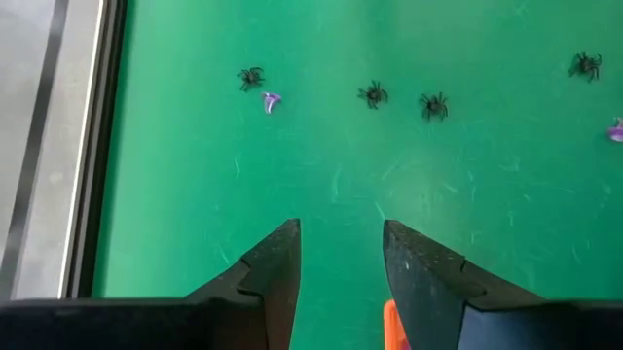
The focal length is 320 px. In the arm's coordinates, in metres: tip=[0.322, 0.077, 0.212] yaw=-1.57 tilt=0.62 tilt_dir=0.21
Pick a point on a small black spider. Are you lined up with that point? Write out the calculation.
Small black spider: pixel (587, 63)
Going straight down, the gripper lands at: (357, 250)
Error right in the image ≈ 0.244 m
Error up in the image ≈ 0.187 m
Image right, in the arm's axes = (cos(yaw), sin(yaw)) = (cos(-1.57), sin(-1.57)) = (0.001, -1.000)
Image up, in the arm's axes = (-sin(yaw), cos(yaw)) = (1.000, 0.001)
Move = error right * image right + error up * image up = 0.244 * (0.001, -1.000) + 0.187 * (1.000, 0.001) = (0.187, -0.244) m
Target = tip + move = (0.322, 0.077) + (0.187, -0.244) = (0.509, -0.167) m
Distance to move = sqrt(0.187^2 + (-0.244)^2) = 0.307 m
Lined up (within 0.02 m)? 0.307 >= 0.02, so no
